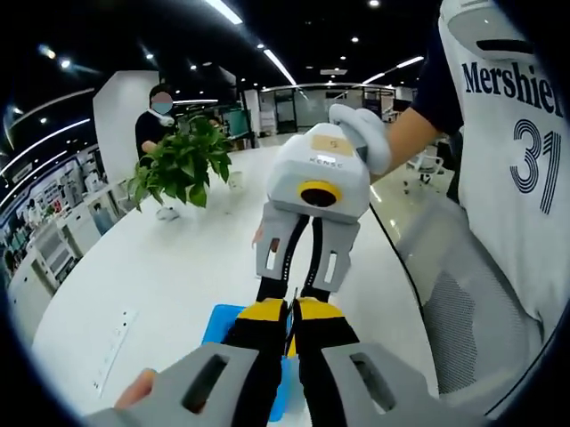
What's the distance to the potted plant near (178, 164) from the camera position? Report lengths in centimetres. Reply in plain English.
The z-distance from the camera to the potted plant near (178, 164) is 45 cm.
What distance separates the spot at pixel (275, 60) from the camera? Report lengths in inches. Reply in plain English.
The spot at pixel (275, 60) lies at roughly 141 in from the camera.
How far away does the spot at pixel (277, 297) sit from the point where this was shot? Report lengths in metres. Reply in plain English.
From the lens, the spot at pixel (277, 297) is about 0.14 m away.
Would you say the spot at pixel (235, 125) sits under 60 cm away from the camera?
No
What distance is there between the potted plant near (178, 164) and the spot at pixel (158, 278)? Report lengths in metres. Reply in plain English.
The distance of the potted plant near (178, 164) from the spot at pixel (158, 278) is about 0.31 m.
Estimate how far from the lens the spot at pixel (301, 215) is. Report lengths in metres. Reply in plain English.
From where the picture was taken, the spot at pixel (301, 215) is about 0.16 m away.
